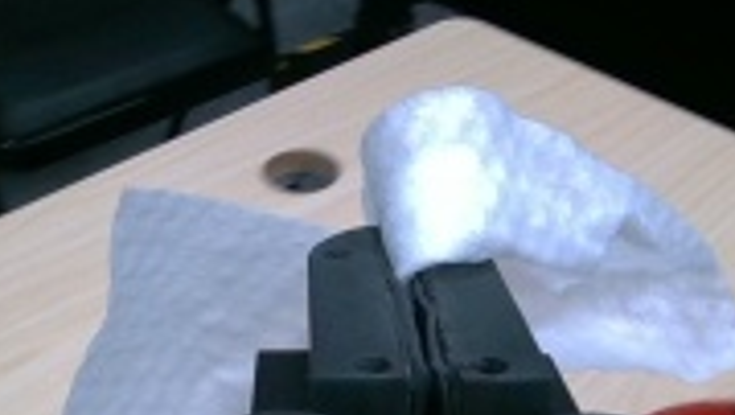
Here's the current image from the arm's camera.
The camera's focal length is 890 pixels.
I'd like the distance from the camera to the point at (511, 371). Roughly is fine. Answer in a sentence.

In camera coordinates, the point at (511, 371) has a depth of 3 inches.

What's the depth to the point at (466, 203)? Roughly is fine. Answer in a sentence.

The camera is separated from the point at (466, 203) by 4 inches.

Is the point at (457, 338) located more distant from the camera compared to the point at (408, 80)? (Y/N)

N.

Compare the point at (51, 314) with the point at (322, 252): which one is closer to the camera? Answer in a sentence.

Of the point at (51, 314) and the point at (322, 252), the lower depth value goes to the point at (322, 252).

